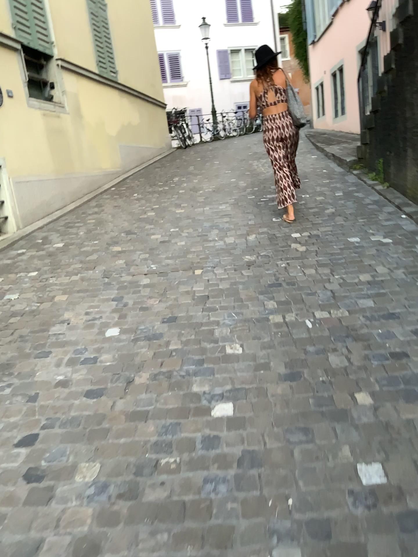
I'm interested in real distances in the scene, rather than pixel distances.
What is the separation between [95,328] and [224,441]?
1.31 metres

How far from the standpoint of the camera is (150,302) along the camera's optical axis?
3.18m

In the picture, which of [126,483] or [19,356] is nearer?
[126,483]

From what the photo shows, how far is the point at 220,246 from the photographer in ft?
13.7

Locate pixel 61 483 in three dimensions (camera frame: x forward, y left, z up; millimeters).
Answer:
(1730, 547, -783)

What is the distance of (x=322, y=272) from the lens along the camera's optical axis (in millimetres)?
3355

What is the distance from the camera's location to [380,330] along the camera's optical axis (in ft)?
8.28

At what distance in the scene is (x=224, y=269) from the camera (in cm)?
361

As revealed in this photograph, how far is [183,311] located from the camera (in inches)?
118

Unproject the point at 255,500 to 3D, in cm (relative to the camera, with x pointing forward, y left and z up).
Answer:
(158, -16, -77)

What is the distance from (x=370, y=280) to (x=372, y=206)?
1996mm

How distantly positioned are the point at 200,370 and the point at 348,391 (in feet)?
2.38

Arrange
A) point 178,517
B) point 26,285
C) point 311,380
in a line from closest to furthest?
point 178,517 < point 311,380 < point 26,285

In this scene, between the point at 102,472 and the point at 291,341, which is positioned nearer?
the point at 102,472

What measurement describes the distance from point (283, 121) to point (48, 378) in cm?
333

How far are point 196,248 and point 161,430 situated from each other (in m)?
2.40

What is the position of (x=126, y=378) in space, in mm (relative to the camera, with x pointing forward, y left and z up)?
(2344, 412, -535)

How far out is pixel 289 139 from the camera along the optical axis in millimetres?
4617

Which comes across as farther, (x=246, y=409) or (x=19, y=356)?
(x=19, y=356)

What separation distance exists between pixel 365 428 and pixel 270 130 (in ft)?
11.2

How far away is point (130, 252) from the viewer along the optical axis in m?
4.25

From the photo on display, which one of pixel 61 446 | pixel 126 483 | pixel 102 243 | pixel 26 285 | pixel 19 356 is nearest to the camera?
pixel 126 483

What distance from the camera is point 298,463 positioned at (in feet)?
5.62
